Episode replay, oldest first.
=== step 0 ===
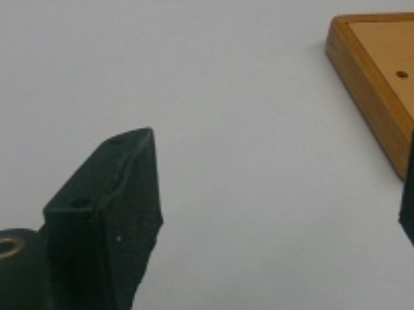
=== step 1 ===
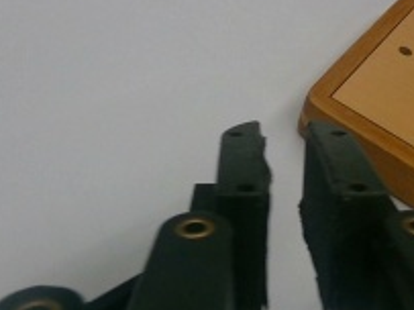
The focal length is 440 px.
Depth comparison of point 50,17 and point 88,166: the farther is point 50,17.
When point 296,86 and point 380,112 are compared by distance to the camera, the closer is point 380,112.
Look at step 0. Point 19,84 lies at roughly 25.3 centimeters from the camera.
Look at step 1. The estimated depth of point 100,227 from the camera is 15.6 centimeters.
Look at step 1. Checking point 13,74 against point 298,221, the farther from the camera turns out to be point 13,74.
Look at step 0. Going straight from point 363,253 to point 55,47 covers 21.4 centimeters.
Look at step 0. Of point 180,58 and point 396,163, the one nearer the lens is point 396,163.
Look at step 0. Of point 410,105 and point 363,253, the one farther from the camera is point 410,105.
